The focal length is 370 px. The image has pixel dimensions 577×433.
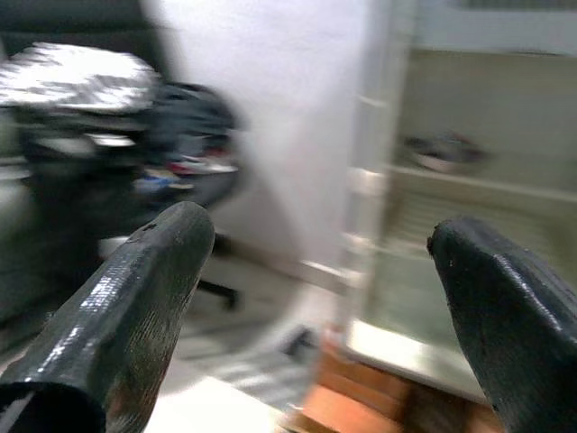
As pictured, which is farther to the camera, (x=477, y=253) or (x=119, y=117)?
(x=119, y=117)

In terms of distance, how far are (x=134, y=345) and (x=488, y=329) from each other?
0.225 feet

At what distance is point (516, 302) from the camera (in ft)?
0.222

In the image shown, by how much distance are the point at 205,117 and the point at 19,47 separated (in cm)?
46.0

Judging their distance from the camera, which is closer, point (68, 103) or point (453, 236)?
point (453, 236)

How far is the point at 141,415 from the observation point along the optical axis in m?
0.068

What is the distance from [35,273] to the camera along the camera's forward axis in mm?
878

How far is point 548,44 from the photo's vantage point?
1.664 ft

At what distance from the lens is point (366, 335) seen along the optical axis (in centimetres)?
83.0

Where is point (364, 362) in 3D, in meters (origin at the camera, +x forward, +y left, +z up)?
(0.797, -0.167, -0.321)

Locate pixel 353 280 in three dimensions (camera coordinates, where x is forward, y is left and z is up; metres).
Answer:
(0.705, -0.127, -0.128)

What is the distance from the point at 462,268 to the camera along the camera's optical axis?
0.279 ft

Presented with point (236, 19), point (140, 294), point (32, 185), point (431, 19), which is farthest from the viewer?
point (236, 19)

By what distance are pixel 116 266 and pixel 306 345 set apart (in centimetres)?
109.1

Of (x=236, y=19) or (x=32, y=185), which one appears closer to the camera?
(x=32, y=185)

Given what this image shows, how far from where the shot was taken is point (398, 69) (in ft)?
1.694

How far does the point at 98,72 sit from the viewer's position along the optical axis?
91.2cm

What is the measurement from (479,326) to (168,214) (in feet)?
0.248

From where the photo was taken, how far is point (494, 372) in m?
0.074

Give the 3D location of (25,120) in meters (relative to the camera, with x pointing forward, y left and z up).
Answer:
(0.806, 0.577, 0.207)

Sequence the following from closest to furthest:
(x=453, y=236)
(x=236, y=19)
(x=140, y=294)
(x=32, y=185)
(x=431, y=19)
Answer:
(x=140, y=294)
(x=453, y=236)
(x=431, y=19)
(x=32, y=185)
(x=236, y=19)

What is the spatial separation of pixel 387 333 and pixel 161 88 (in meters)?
0.870

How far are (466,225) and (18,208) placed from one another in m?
0.989
